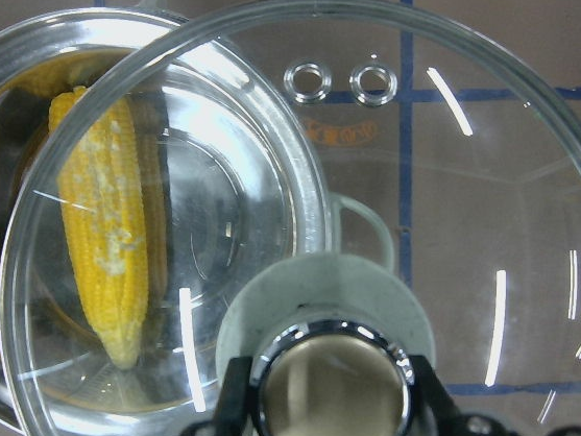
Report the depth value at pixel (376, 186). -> roughly 38.3cm
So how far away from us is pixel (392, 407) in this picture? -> roughly 13.4cm
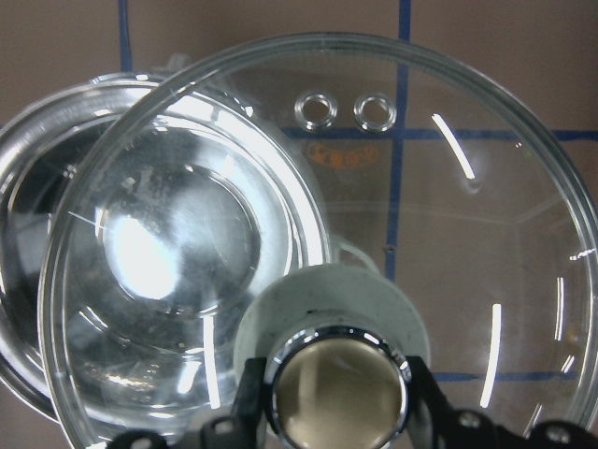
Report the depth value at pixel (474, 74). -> roughly 18.7cm
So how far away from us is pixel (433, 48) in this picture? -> roughly 37.6cm
